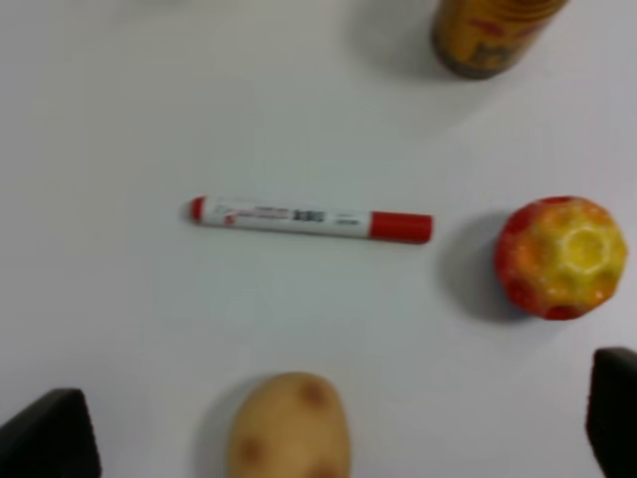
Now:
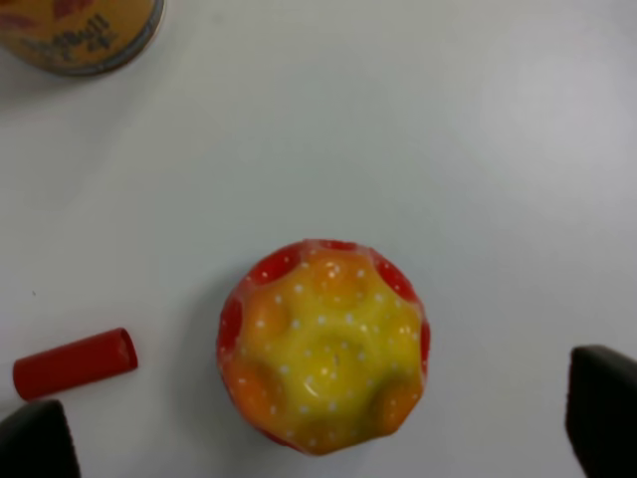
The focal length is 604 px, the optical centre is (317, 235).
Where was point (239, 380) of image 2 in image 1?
[520, 247]
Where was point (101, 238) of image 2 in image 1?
[430, 166]
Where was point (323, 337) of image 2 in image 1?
[584, 235]
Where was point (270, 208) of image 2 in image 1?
[531, 185]
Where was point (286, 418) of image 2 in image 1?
[549, 268]
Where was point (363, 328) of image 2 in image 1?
[605, 239]
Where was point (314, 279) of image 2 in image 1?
[583, 208]
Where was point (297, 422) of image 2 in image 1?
[556, 271]
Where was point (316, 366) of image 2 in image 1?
[576, 247]
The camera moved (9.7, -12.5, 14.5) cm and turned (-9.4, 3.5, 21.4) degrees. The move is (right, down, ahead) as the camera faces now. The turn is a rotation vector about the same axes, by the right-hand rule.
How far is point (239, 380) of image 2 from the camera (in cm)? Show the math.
In image 1: (520, 247)
Lens distortion: small
Corrected for the turn = (520, 247) rotated by (9.4, -3.5, -21.4) degrees = (456, 82)
Shift in y = 82 - 380 = -298 px
Pixels from centre = 82 - 235 = -153 px
Depth = (focal length × move down - pixels from centre × move ahead) / shift = (604 × (-12.5) - (-153) × 14.5) / (-298) = (-7550 - (-2218.5)) / (-298) = -5331.5 / (-298) = 17.9 cm
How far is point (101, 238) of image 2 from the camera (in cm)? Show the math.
In image 1: (430, 166)
Lens distortion: small
Corrected for the turn = (430, 166) rotated by (9.4, -3.5, -21.4) degrees = (344, 35)
Shift in x = 344 - 101 = 243 px
Pixels from centre = 344 - 317 = 27 px
Depth = (focal length × move right - pixels from centre × move ahead) / shift = (604 × 9.7 - 27 × 14.5) / 243 = (5858.8 - 391.5) / 243 = 5467.3 / 243 = 22.5 cm
